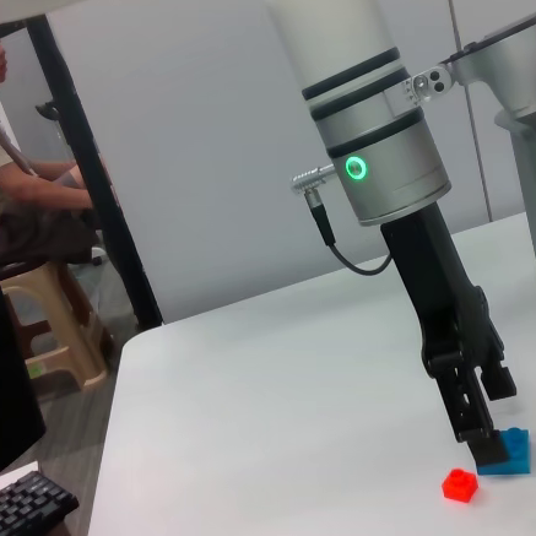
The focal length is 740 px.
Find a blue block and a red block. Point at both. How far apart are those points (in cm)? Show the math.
Blue block: at (513, 451), depth ≈ 45.3 cm
Red block: at (458, 485), depth ≈ 43.7 cm
Gap in the image plane ≈ 3.9 cm
Depth gap = 45.3 - 43.7 = 1.6 cm
Total distance = √(gap in the image plane² + depth gap²) = √(3.9² + 1.6²) = 4.2 cm
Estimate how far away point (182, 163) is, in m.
0.79
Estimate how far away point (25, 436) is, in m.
0.85
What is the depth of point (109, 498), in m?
0.54
